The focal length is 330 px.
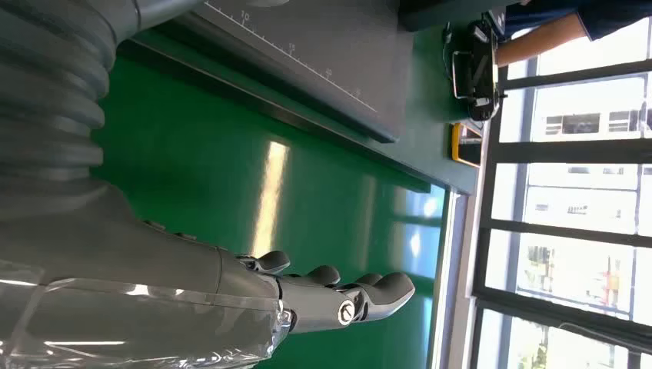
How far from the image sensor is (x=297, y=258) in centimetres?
43.0

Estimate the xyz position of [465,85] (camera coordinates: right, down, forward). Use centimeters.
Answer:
(29.0, -21.3, 68.1)

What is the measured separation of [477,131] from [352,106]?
0.480 meters

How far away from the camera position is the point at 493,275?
2498 mm

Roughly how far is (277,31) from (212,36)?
64mm

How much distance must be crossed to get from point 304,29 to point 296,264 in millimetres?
276

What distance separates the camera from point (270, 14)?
0.286m

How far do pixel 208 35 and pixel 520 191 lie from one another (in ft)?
9.112

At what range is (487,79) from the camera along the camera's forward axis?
651 millimetres

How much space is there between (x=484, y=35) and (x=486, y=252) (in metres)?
2.290

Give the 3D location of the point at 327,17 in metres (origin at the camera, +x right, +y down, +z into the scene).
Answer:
(0.003, -0.177, 0.340)

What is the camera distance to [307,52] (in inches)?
12.66

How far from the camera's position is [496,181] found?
8.624 ft

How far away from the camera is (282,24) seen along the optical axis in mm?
296

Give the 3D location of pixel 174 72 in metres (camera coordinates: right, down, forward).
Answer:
(-0.130, -0.101, 0.284)

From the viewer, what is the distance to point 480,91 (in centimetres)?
65.8

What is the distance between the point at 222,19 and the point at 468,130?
593 millimetres

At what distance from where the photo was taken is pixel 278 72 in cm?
30.3
